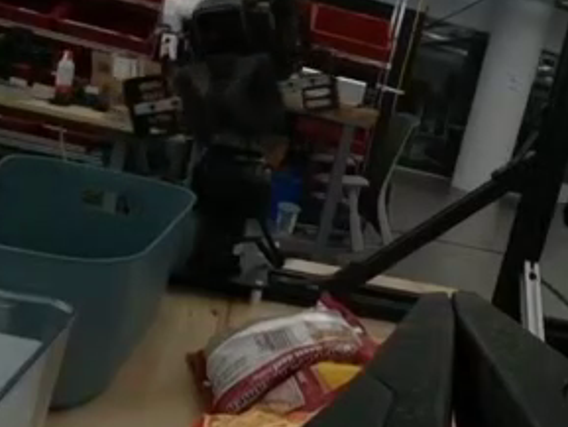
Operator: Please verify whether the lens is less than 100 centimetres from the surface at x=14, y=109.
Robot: Nope
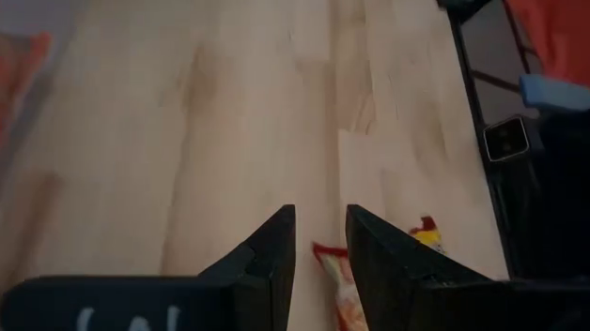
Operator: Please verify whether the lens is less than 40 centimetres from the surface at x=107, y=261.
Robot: Yep
